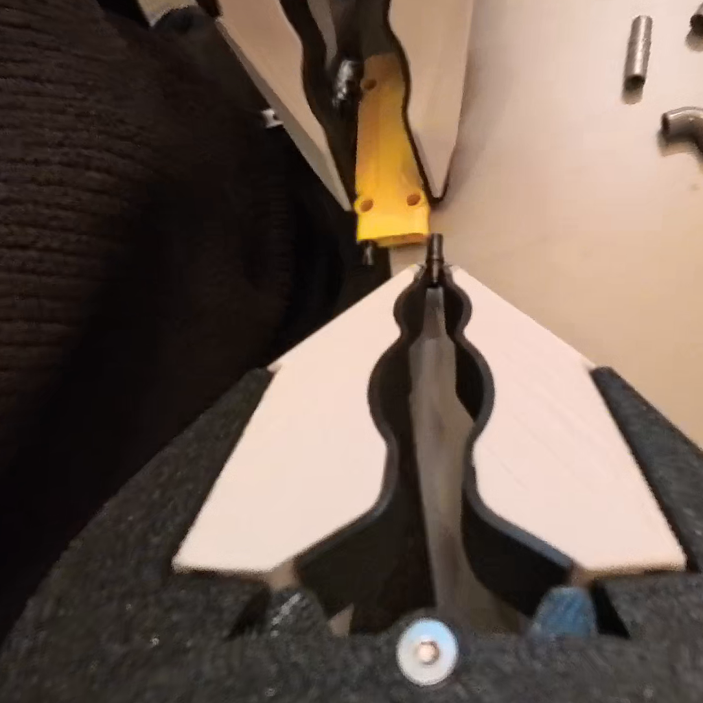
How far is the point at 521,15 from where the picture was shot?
175 millimetres

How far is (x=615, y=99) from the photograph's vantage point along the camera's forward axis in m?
0.154

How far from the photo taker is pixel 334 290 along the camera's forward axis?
246 mm

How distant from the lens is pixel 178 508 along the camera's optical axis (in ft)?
0.254

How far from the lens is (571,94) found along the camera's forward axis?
6.31 inches

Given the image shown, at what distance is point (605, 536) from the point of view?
0.210 ft

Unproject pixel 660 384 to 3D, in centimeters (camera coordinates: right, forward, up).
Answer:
(8.4, 13.0, -0.9)

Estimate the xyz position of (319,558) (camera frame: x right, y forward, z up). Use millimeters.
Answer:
(-3, 68, -25)

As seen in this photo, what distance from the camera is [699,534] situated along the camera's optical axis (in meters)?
0.062

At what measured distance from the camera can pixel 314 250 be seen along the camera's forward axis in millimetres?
244

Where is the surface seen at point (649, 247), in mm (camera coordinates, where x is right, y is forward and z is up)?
(88, 139, 31)

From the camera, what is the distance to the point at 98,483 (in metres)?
0.199
